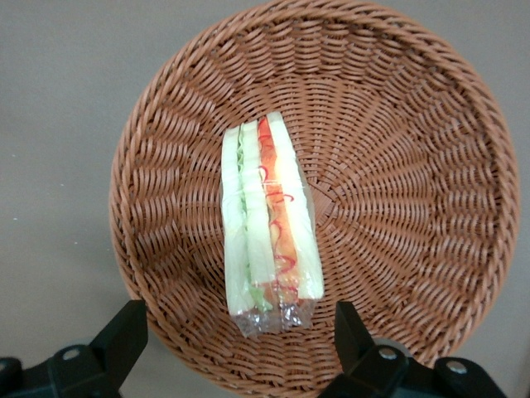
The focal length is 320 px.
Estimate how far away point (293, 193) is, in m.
0.191
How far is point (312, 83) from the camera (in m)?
0.262
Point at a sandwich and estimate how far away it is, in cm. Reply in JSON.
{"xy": [267, 223], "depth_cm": 17.8}
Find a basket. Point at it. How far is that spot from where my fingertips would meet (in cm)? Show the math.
Where the fingertips would meet: pixel (243, 306), depth ≈ 16.3 cm
Basket: pixel (398, 165), depth ≈ 26.6 cm
Forward = object depth - fingertip depth = 26.6 - 16.3 = 10.3 cm
Right of the fingertips ≈ 12.1 cm
Down from the fingertips ≈ -8.4 cm
Total distance = √(forward² + right² + down²) = √(10.3² + 12.1² + (-8.4)²) = 18.0 cm
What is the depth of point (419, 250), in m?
0.272
